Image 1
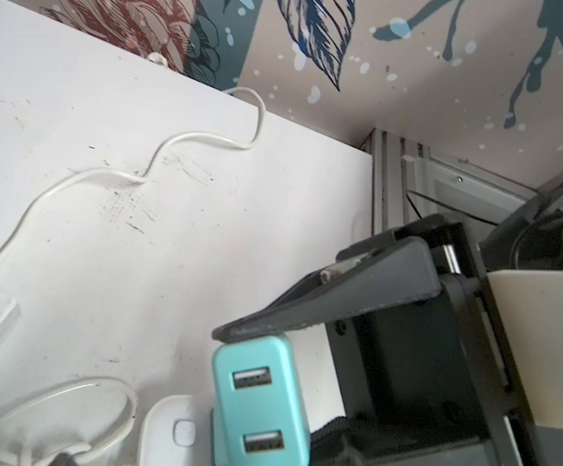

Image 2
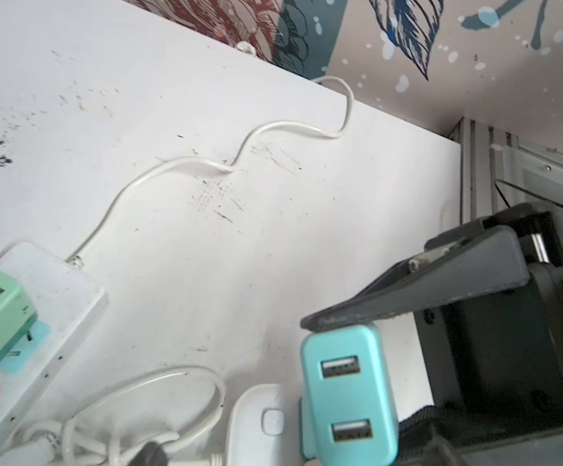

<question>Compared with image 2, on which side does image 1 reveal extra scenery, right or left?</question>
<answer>Right.</answer>
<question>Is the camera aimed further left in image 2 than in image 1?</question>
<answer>Yes.</answer>
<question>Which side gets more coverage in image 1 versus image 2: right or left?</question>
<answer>Right.</answer>
